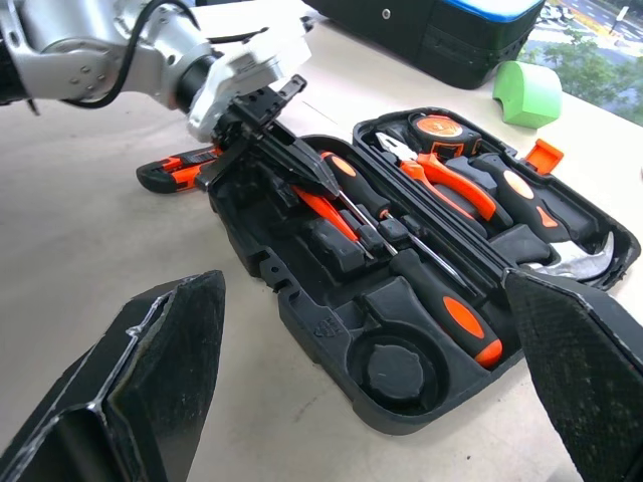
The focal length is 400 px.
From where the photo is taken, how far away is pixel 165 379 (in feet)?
0.217

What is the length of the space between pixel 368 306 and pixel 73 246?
207 mm

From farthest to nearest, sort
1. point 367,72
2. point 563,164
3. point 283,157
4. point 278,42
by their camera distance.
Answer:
point 367,72, point 563,164, point 283,157, point 278,42

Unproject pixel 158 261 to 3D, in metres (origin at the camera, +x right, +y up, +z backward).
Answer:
(-0.108, -0.013, -0.273)

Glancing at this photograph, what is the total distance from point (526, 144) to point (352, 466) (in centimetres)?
38.6

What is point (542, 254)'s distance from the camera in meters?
0.288

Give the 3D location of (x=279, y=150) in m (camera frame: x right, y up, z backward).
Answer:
(-0.026, 0.067, -0.287)

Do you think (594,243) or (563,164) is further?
(563,164)

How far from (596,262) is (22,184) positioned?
0.447 meters

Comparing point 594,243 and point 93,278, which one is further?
point 594,243

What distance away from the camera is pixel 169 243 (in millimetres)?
285

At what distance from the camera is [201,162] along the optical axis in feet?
1.084

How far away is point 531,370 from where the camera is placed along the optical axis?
0.292 ft

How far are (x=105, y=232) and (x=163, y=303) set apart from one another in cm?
24.7

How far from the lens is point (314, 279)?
0.261 m

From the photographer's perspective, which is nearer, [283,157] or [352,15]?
[283,157]

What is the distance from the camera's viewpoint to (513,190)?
333 millimetres

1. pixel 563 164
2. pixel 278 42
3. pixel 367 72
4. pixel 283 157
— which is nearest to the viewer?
pixel 278 42

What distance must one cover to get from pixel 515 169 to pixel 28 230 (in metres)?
0.407

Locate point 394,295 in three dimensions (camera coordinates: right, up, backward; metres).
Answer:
(0.049, -0.033, -0.247)

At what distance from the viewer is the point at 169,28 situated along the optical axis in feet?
0.850

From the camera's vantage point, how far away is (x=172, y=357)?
2.72 inches

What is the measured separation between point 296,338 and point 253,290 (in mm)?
47
